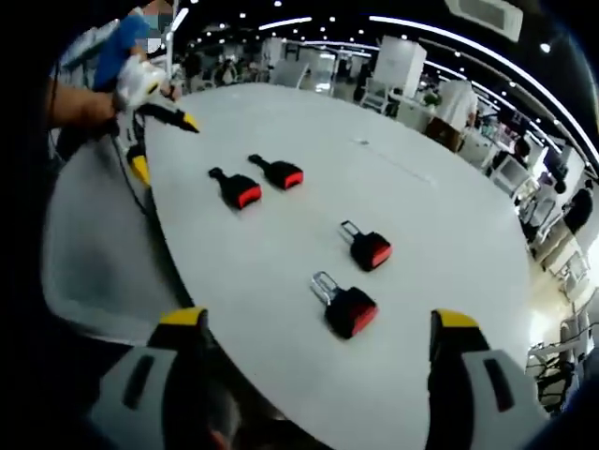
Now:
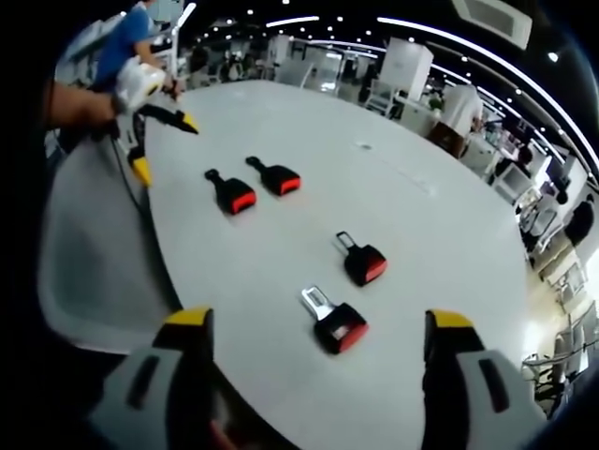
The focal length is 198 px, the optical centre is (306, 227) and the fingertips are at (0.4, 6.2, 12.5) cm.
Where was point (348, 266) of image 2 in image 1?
[354, 253]
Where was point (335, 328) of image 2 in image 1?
[346, 312]
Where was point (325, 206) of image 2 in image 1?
[328, 198]
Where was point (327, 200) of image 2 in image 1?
[329, 192]
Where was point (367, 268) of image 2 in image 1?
[373, 254]
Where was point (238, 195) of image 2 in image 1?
[243, 190]
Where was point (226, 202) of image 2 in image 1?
[232, 198]
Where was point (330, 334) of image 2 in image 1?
[340, 318]
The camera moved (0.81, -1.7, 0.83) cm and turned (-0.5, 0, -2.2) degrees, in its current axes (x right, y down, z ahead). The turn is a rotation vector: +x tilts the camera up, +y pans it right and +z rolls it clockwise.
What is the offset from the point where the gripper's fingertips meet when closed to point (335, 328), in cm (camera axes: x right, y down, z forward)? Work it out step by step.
Same point in image 1: (346, 312)
Lens distortion: too large to triangulate
Depth ≈ 18.9 cm
Right of the camera ≈ 3.0 cm
Down from the camera ≈ 10.8 cm
From the fingertips = (right, down, depth) - fingertips = (3.0, 10.8, 18.9) - (0.4, 6.2, 12.5) = (2.6, 4.6, 6.4) cm
Between the fingers? no
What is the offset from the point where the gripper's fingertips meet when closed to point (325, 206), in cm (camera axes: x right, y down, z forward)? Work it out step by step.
Same point in image 1: (328, 198)
Lens distortion: small
With the camera's turn undone = (328, 198) rotated by (0.5, 0, 2.2) degrees = (329, 197)
Disparity in y = 197 - 206 = -9 px, too small to triangulate
Depth ≈ 35.2 cm
Right of the camera ≈ 3.3 cm
Down from the camera ≈ -3.6 cm
From the fingertips = (right, down, depth) - fingertips = (3.3, -3.6, 35.2) - (0.4, 6.2, 12.5) = (2.9, -9.8, 22.7) cm
Between the fingers? no
